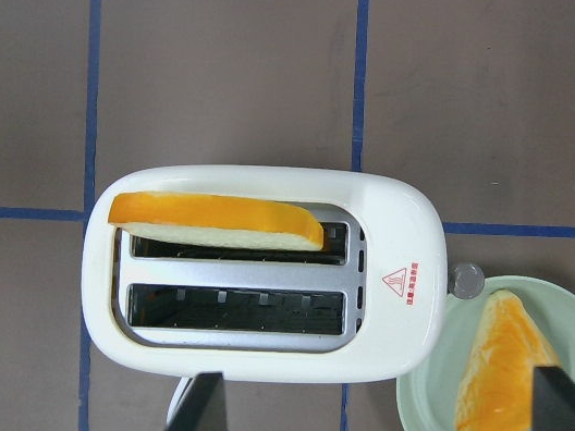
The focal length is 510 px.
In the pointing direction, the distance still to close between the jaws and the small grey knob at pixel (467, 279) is 16.6 cm.
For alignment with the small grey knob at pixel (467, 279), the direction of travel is right.
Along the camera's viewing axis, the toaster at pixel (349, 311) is 30.4 cm out.
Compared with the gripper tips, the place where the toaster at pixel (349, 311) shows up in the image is higher.
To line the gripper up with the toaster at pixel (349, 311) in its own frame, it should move 0.5 cm left and 2.7 cm down.
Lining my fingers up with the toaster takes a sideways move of 0.5 cm left.
